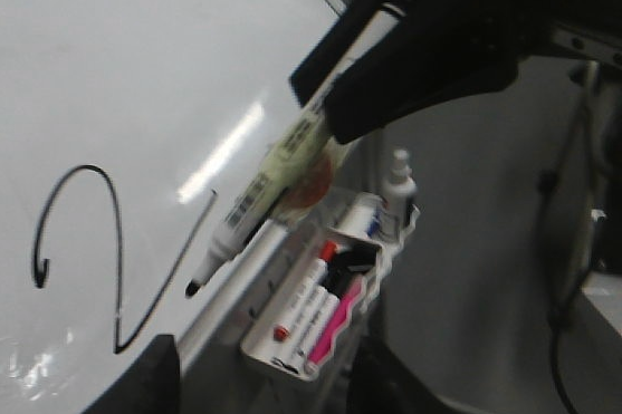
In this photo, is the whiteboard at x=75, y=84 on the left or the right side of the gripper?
Left.
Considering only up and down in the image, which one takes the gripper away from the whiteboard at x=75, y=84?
Down.
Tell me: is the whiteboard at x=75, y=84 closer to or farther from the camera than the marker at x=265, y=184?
Farther.
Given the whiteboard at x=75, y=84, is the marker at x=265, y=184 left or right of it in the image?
Right.
